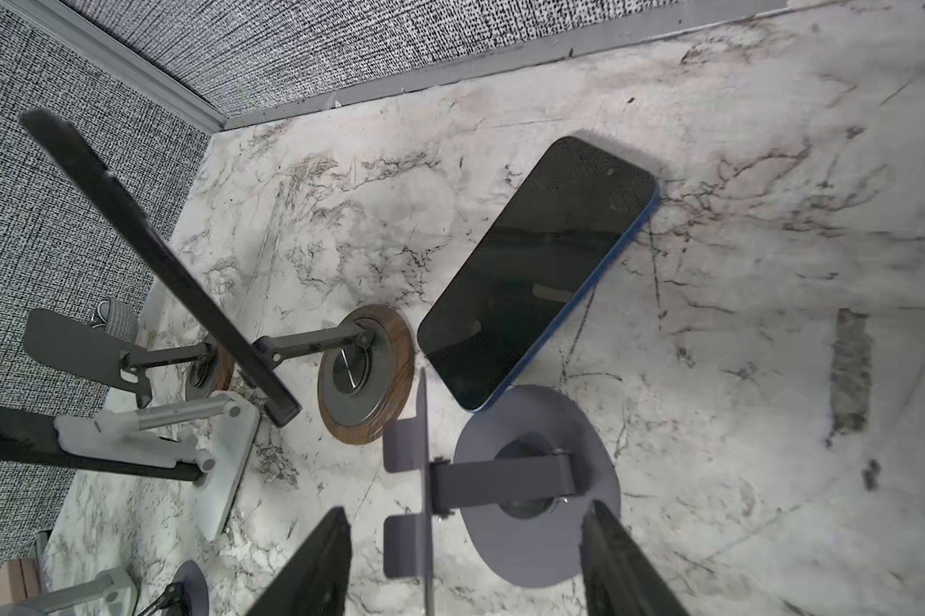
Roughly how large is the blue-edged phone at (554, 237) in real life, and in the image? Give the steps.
Actual size ≈ 14.6 cm
Edges: (442, 378), (618, 158)
Apparent size = √((618 - 442)² + (378 - 158)²) = 282 px
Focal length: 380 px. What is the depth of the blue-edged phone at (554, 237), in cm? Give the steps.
Distance = focal length · actual size / apparent size = 380 · 14.6 / 282 = 19.7 cm
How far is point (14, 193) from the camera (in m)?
0.55
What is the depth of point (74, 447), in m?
0.25
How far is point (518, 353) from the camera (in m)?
0.20
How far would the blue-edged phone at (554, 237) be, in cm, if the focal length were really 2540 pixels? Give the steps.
Distance = focal length · actual size / apparent size = 2540 · 14.6 / 282 = 131.5 cm
